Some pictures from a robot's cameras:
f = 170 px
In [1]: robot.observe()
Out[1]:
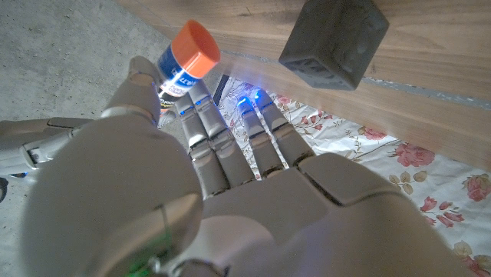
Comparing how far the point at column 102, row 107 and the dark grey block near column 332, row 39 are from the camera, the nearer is the dark grey block near column 332, row 39.
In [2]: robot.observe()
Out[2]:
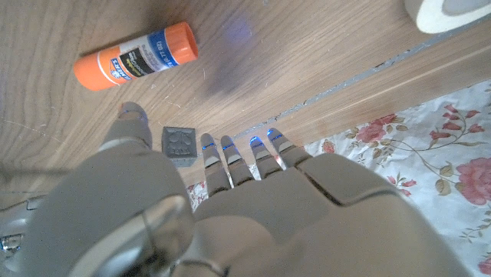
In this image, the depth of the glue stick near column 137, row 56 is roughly 139mm.
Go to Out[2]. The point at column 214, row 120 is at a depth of 304mm.
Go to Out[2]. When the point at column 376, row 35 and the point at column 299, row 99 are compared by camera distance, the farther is the point at column 299, row 99.
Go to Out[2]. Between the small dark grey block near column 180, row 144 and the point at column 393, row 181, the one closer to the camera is the small dark grey block near column 180, row 144.
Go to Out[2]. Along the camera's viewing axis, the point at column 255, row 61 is 198mm out.
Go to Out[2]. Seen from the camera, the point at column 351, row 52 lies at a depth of 212mm.
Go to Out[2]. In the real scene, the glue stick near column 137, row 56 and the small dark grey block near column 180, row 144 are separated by 170mm, point to point.
